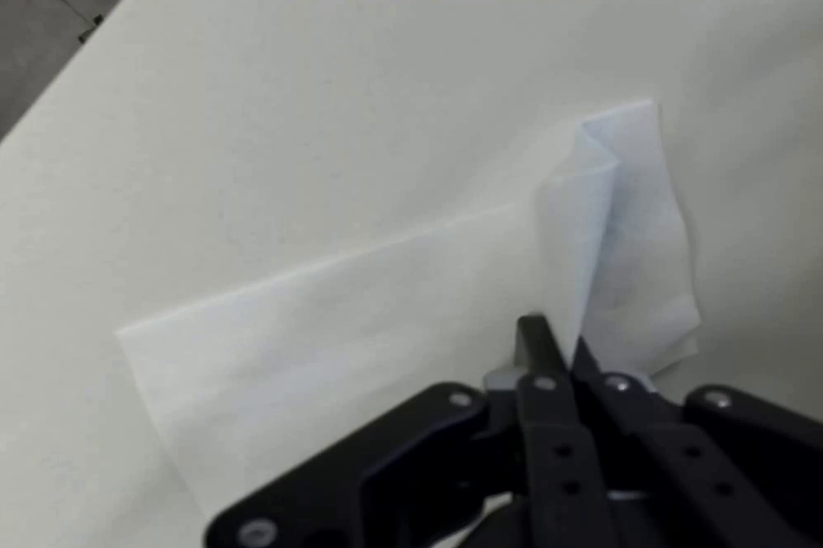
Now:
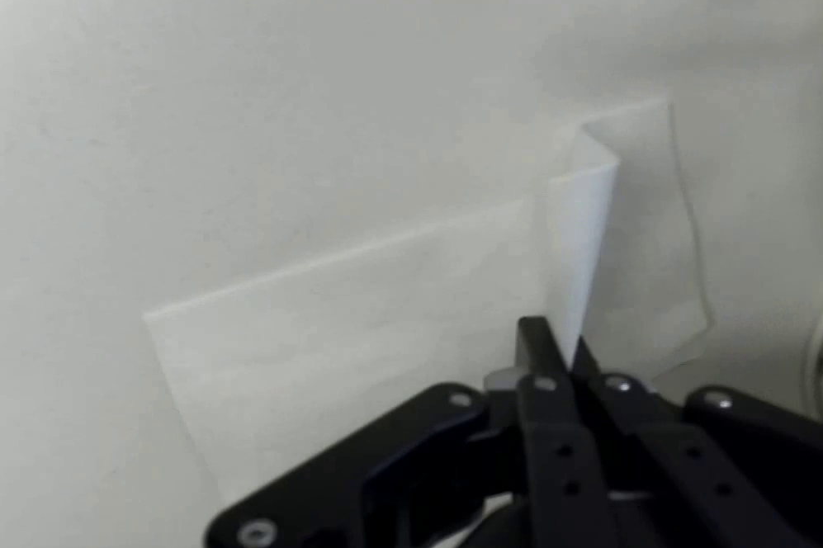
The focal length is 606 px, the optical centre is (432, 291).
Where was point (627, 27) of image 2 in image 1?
[762, 29]
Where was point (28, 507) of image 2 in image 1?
out of view
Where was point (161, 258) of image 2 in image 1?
[361, 343]
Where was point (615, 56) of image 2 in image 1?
[755, 57]
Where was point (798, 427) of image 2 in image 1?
on the gripper
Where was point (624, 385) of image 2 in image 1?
on the gripper
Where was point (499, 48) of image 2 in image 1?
[651, 72]
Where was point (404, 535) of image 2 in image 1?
on the gripper
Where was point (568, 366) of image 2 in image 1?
on the gripper
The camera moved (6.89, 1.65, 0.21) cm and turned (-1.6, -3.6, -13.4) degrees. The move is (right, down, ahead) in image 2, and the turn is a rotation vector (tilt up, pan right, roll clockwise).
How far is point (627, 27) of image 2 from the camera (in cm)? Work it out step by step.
Match in image 1: (762, 29)
Lens distortion: small
With the camera's turn undone = (762, 29) rotated by (1.6, 3.6, 13.4) degrees = (874, 91)
Parallax in x = 874 − 627 = 247 px
Pixels from centre = 874 − 432 = 442 px
Depth = (focal length × move right − pixels from centre × move ahead) / parallax = (606 × 6.89 − 442 × 0.21) / 247 = (4175.34 − 92.82) / 247 = 4082.52 / 247 = 16.5 cm
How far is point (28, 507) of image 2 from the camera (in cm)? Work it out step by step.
Match in image 1: out of view, so can't triangulate
Depth by eye ≈ 20.6 cm
